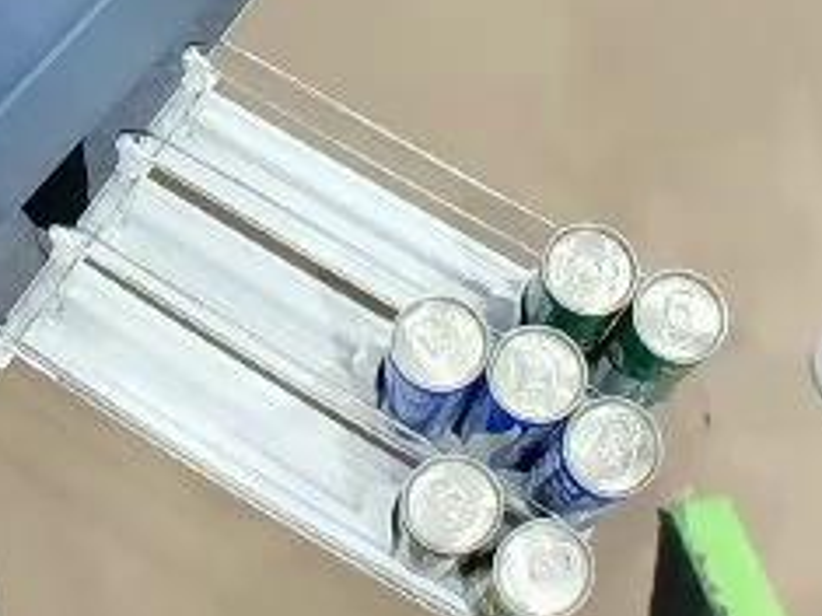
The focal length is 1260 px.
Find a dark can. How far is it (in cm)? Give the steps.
Position in the image: (438, 348)
Edges: (390, 351), (476, 380)
Size in pixels = √((476 − 390)² + (380 − 351)²) = 91 px
Actual size ≈ 4.6 cm
Distance = focal length × actual size ÷ size in pixels = 1260 × 4.6 ÷ 91 = 63.7 cm
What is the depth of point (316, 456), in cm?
74.2
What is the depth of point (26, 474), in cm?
74.1
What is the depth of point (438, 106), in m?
0.850
